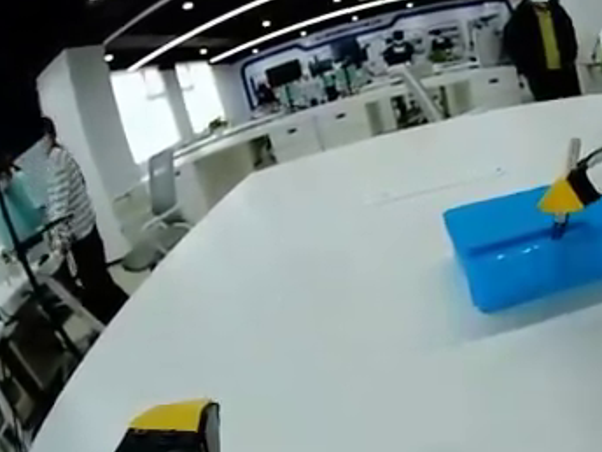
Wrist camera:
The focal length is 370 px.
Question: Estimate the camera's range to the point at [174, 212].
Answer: approximately 2.255 meters

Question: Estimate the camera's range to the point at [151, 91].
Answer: approximately 5.400 meters

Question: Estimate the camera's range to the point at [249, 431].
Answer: approximately 0.267 meters

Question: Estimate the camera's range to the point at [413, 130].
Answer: approximately 1.054 meters

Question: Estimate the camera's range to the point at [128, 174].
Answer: approximately 4.272 meters

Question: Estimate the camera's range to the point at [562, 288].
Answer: approximately 0.251 meters

